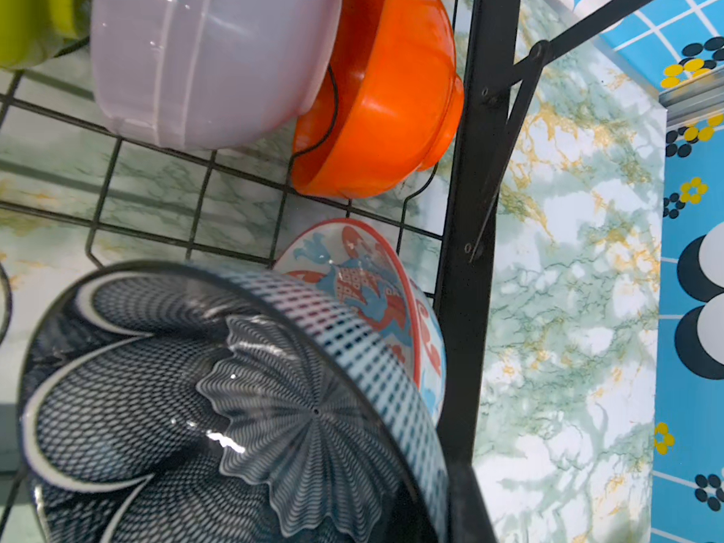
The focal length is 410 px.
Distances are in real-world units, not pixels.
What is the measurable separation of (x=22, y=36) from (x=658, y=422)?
0.578 meters

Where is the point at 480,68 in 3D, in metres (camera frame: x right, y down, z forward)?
(0.083, -0.131, 0.269)

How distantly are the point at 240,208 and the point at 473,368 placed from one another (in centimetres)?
15.2

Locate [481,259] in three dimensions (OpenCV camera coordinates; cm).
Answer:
(7.1, -0.7, 23.0)

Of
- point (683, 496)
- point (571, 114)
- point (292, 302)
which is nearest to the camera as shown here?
point (292, 302)

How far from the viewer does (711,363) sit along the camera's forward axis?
396 mm

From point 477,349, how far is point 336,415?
4.52 inches

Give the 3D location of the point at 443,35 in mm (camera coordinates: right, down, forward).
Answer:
(34, -90, 161)

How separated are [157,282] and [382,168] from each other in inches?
4.09

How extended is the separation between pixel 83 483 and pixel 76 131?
150mm

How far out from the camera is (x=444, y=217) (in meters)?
0.266

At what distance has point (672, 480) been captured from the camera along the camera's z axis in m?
0.407

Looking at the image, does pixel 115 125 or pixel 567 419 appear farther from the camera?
pixel 567 419

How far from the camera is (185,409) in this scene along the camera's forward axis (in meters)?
0.139

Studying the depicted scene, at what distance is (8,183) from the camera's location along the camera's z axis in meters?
0.197

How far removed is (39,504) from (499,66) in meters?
0.279

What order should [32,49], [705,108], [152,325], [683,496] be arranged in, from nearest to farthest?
1. [152,325]
2. [32,49]
3. [683,496]
4. [705,108]

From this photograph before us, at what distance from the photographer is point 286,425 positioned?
0.140m

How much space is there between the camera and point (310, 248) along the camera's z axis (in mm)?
204

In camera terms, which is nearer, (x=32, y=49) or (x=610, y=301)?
(x=32, y=49)

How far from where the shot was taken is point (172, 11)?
124 mm

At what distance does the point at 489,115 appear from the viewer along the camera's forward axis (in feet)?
0.816

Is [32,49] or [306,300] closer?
[306,300]
